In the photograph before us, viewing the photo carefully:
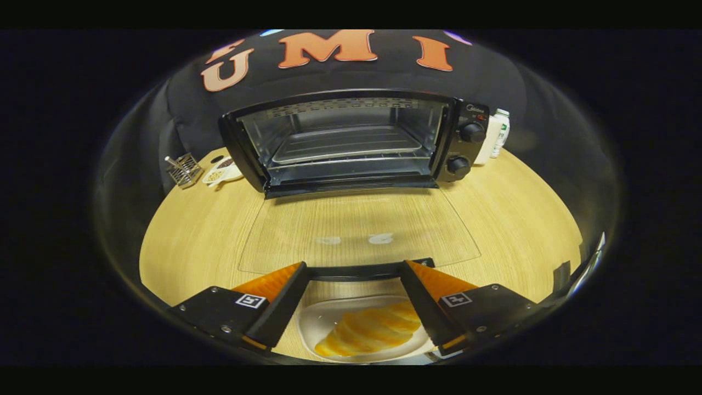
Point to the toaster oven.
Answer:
(351, 140)

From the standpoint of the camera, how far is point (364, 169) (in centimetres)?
30.4

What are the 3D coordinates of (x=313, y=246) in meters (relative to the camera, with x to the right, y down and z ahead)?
(-0.056, 0.065, 0.236)

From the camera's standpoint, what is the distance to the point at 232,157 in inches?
8.56

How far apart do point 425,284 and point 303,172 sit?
0.274 metres

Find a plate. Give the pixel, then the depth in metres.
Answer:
(312,323), 0.146 metres

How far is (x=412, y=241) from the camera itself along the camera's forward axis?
0.767ft

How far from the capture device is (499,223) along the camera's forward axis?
24.1cm

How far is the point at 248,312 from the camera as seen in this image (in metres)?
0.062

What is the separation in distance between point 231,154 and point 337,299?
0.880 feet

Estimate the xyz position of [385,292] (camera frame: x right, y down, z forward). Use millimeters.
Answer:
(36, 116, 181)

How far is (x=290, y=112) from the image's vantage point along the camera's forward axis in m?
0.190

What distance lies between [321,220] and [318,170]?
0.105 meters

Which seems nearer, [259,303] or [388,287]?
[259,303]

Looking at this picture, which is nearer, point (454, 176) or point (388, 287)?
point (388, 287)

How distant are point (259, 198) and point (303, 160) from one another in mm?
120

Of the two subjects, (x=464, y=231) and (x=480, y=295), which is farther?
(x=464, y=231)

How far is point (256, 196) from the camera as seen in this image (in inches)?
12.22

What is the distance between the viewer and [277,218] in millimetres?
271
